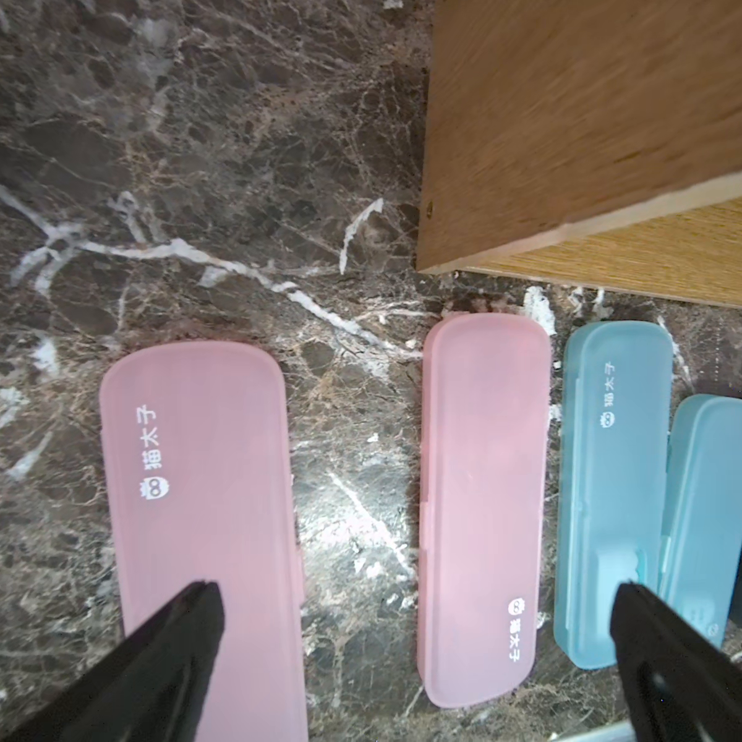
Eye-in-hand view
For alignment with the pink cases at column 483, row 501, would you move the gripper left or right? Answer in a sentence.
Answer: The lateral correction needed for the pink cases at column 483, row 501 is to the right.
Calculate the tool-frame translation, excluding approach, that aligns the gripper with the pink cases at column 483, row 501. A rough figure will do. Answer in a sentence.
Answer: The alignment correction needed for the pink cases at column 483, row 501 in the gripper's frame is 4 cm to the right and 8 cm down.
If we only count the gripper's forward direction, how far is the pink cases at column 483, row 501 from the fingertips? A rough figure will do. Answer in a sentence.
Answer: Counting only the direction the gripper points, the pink cases at column 483, row 501 are ahead of the jaw tips by 12 cm.
